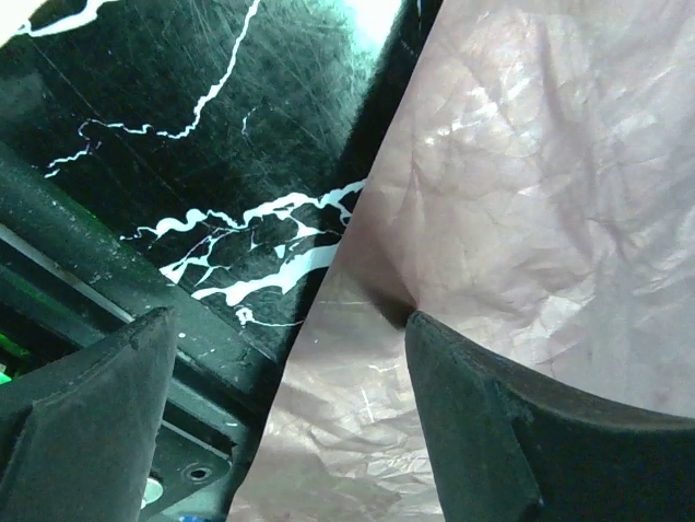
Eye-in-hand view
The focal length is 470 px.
From the look of it, the spot at pixel (203, 334) is 14.8 cm from the camera.
The distance separating the spot at pixel (518, 136) and the spot at pixel (27, 496) is roughly 13.1 cm.
The range from the camera to the spot at pixel (27, 496) is 6.4 cm.
The camera is separated from the spot at pixel (77, 190) by 10.7 cm.
